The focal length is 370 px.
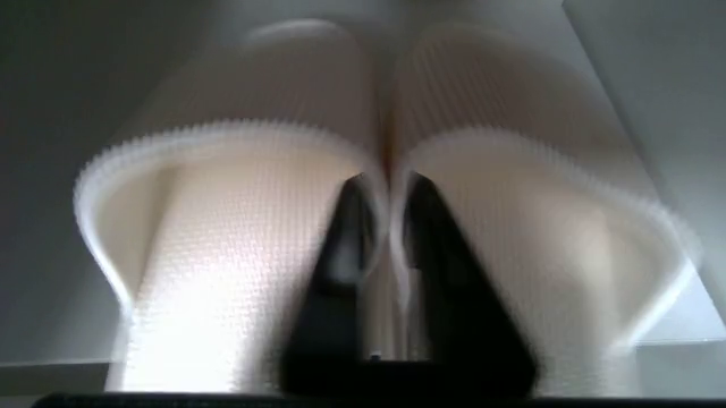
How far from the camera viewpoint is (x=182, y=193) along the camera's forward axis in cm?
20.0

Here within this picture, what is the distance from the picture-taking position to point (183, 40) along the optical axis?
0.792 ft

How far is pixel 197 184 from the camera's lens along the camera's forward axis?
200 millimetres

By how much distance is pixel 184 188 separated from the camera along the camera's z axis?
0.659 ft

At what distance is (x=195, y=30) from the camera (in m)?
0.241

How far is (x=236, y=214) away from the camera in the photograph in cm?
19.1

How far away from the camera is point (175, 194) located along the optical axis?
0.662 feet

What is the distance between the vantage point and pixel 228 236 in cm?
19.0

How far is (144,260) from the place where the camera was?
7.61 inches
